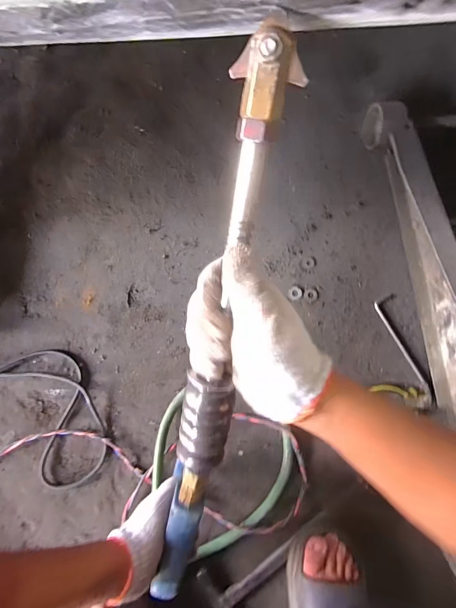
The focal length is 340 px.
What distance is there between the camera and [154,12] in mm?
199

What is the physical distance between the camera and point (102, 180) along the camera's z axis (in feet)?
2.16

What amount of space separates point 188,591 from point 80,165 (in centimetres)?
74.4

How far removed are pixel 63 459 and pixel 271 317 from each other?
1.691 feet

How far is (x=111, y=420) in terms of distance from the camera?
577 millimetres

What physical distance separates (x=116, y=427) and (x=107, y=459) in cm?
5.2

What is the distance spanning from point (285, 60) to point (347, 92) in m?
0.62

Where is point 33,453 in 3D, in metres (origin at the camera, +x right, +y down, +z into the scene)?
(-0.320, 0.246, 0.560)

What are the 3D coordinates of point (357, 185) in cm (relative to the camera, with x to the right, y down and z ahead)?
(25.1, -23.0, 67.3)

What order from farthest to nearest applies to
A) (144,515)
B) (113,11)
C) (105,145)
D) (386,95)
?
(386,95)
(105,145)
(144,515)
(113,11)

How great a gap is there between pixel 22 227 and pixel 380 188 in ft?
2.21

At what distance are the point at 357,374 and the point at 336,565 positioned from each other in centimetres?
29.1

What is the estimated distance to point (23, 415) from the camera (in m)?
0.57

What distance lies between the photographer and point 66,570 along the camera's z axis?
1.046 feet

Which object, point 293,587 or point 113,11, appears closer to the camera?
point 113,11

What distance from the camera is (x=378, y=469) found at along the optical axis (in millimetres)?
265

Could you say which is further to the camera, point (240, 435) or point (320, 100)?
point (320, 100)

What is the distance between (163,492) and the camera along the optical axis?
0.40m

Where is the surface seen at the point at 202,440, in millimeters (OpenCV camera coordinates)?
(-23, 125, 312)

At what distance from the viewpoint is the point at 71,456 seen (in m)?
0.56

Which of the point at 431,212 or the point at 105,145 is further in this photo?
the point at 105,145

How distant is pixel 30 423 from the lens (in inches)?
22.54

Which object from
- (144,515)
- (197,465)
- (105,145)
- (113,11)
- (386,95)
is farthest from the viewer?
(386,95)
